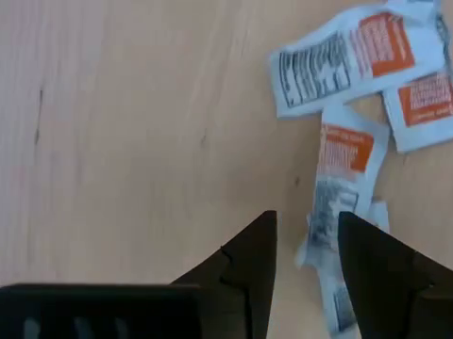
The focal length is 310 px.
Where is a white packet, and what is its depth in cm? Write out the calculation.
Pixel: (375, 48)
Endpoints: (272, 80), (435, 27)
Span in the image = √((435 − 272)² + (80 − 27)²) = 171 px
True span ≈ 6.1 cm
Depth = focal length × true span ÷ span in the image = 310 × 6.1 ÷ 171 = 11.1 cm
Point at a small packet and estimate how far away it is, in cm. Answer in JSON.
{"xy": [431, 114], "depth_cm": 11.0}
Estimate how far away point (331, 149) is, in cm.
11.1
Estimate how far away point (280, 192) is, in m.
0.118
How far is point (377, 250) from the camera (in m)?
0.073
